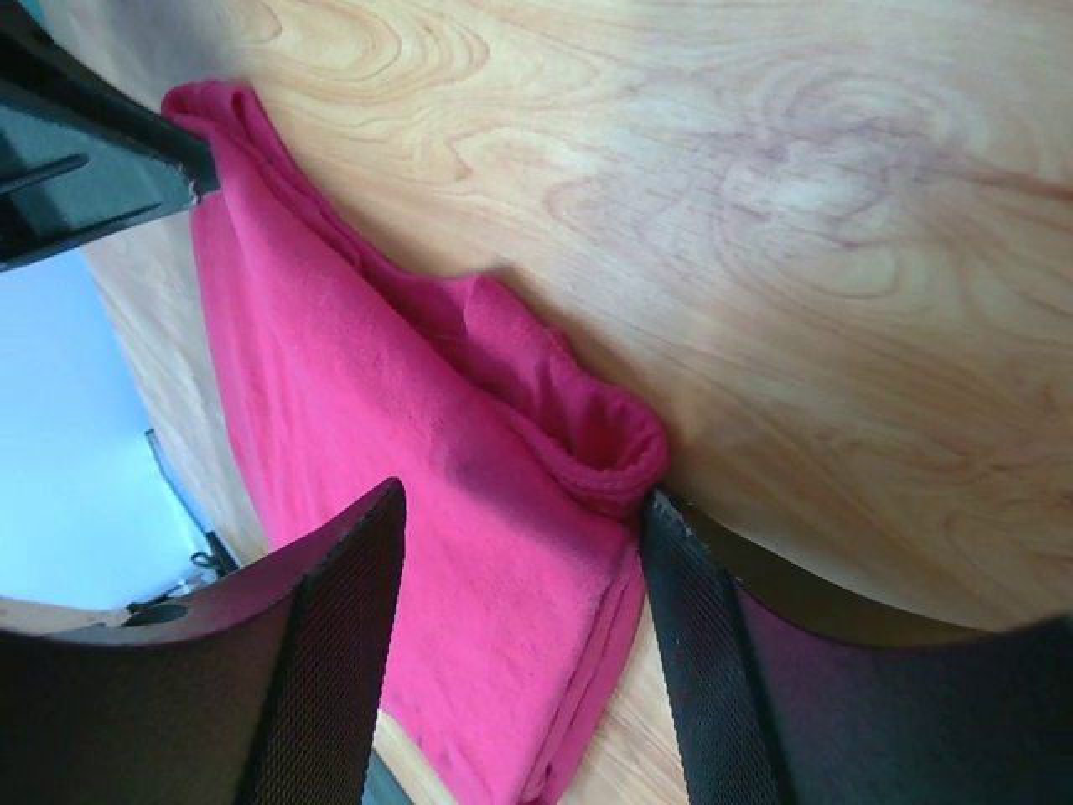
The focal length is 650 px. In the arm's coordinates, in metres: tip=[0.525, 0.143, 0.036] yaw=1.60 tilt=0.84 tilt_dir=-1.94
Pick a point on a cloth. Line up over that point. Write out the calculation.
Cloth: at (362, 369)
Where the gripper would land: (536, 480)
Gap right in the picture ≈ -0.063 m
Gap up in the picture ≈ 0.007 m
Picture right, in the arm's axes = (cos(yaw), sin(yaw)) = (cos(1.60), sin(1.60)) = (-0.029, 1.000)
Picture up, in the arm's axes = (-sin(yaw), cos(yaw)) = (-1.000, -0.029)
Move = gap right × picture right + gap up × picture up = -0.063 × (-0.029, 1.000) + 0.007 × (-1.000, -0.029) = (-0.005, -0.063) m
Goal = tip + move = (0.525, 0.143) + (-0.005, -0.063) = (0.520, 0.080) m
Distance to move = √((-0.005)² + (-0.063)²) = 0.063 m
Lined up before the move (within 0.02 m)? 0.063 ≥ 0.02, so no
